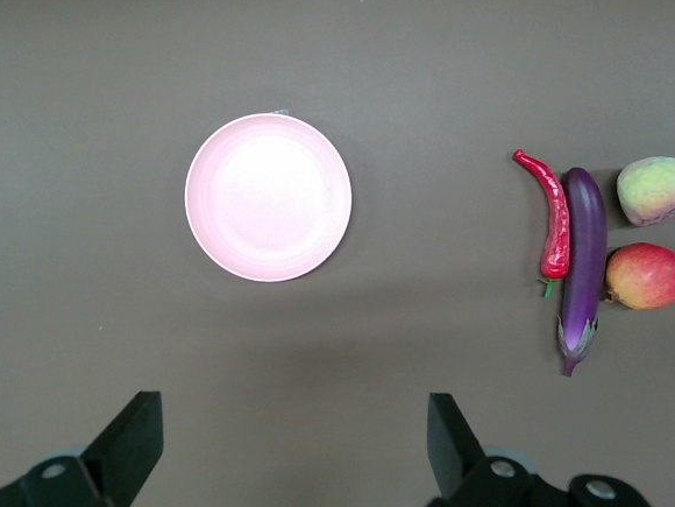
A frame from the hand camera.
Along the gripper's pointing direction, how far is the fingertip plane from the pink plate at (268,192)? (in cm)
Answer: Roughly 39.1 centimeters
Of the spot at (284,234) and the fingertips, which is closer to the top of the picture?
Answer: The spot at (284,234)
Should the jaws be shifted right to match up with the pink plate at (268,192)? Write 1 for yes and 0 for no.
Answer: 0
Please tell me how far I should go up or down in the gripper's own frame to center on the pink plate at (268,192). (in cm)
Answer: 7.6 centimeters up
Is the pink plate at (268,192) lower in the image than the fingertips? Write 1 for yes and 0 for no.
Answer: 0
